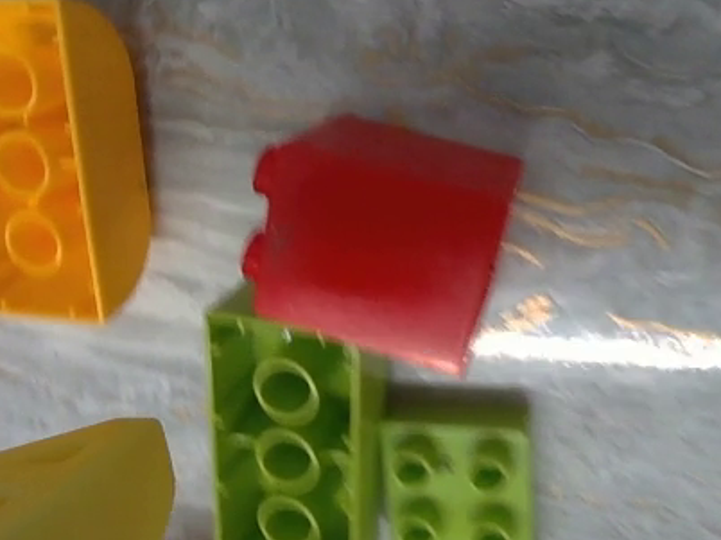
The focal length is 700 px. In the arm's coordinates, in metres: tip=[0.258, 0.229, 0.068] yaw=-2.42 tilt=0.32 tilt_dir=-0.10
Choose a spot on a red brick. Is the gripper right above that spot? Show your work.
Red brick: pixel (386, 235)
Spot straight below the gripper: (516, 298)
Offset right in the image: about -0.016 m
Offset up in the image: about 0.022 m
Image right, in the arm's axes = (cos(yaw), sin(yaw)) = (cos(-2.42), sin(-2.42)) = (-0.751, -0.661)
Image up, in the arm's axes = (-sin(yaw), cos(yaw)) = (0.661, -0.751)
Move = offset right * image right + offset up * image up = -0.016 * (-0.751, -0.661) + 0.022 * (0.661, -0.751) = (0.027, -0.006) m
Goal = tip + move = (0.258, 0.229) + (0.027, -0.006) = (0.285, 0.223) m
Length of the move = sqrt(0.027^2 + (-0.006)^2) = 0.028 m
Lined up (within 0.02 m)? 0.028 >= 0.02, so no
